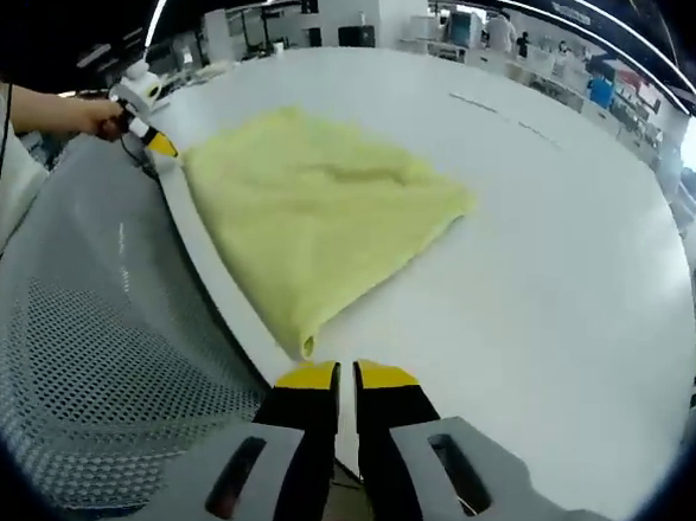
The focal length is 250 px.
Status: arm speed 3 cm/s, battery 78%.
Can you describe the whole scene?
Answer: A yellow-green cloth is spread near the edge of a large white table, beside a grey mesh surface. On the left, a hand holds another device with a yellow tip near the cloth. In the background is a bright room with work surfaces, equipment and people.
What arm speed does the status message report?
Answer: The arm speed is reported as 3 cm/s.
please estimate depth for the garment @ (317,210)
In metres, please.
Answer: 0.212 m
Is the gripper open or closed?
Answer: The gripper is nearly closed, with only a narrow gap between its fingertips.
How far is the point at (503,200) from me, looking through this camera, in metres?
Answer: 0.221 m
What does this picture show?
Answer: A gripper with yellow fingertips points at a yellow-green cloth lying on a white table.
